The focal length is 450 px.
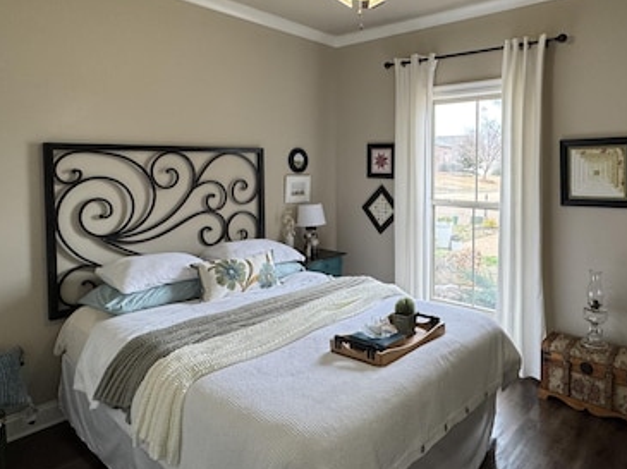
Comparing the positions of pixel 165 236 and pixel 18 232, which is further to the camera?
pixel 165 236

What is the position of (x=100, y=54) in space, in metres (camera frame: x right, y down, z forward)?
(-1.30, -1.14, 2.82)

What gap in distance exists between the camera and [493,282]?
346cm

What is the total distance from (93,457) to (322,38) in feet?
11.4

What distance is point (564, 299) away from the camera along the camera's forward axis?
9.87ft

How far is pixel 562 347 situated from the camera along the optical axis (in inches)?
110

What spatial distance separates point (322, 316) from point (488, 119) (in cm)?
205

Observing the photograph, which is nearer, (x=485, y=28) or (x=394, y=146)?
(x=485, y=28)

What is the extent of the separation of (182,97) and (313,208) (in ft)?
4.45

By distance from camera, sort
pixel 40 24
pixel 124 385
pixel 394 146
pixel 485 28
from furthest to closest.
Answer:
pixel 394 146, pixel 485 28, pixel 40 24, pixel 124 385

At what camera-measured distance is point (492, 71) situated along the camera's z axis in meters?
3.14

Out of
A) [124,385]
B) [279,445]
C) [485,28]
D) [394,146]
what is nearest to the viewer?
[279,445]

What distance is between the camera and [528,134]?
291cm

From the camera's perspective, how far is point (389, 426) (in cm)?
163

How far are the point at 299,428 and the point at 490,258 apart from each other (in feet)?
8.00

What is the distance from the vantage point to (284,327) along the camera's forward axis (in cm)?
231

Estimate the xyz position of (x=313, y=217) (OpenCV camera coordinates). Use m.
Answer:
(0.02, -0.17, 3.83)

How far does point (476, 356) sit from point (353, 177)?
2.38 metres

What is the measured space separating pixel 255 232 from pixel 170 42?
5.16 feet

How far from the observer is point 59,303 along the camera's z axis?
9.39 feet

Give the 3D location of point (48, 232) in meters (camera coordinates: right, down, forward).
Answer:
(-1.49, -0.04, 2.78)

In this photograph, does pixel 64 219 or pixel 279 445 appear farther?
pixel 64 219

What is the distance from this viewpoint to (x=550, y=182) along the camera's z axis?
116 inches
